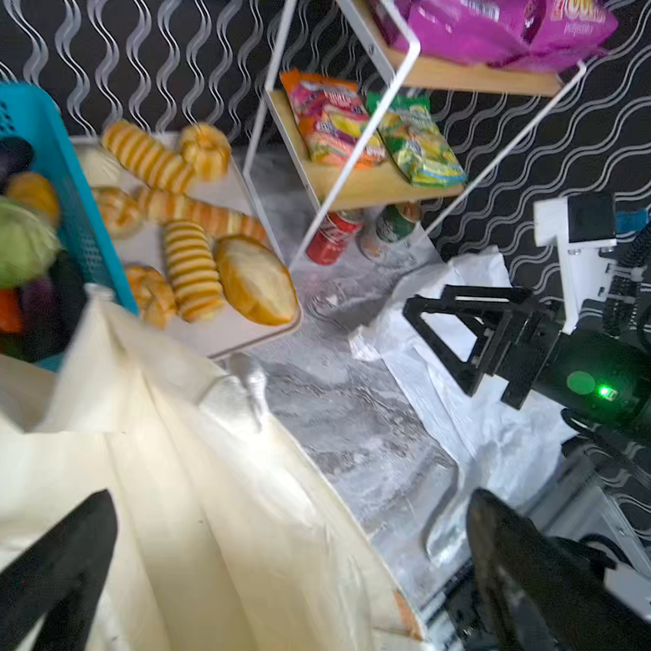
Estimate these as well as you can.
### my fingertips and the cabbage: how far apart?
41.2 centimetres.

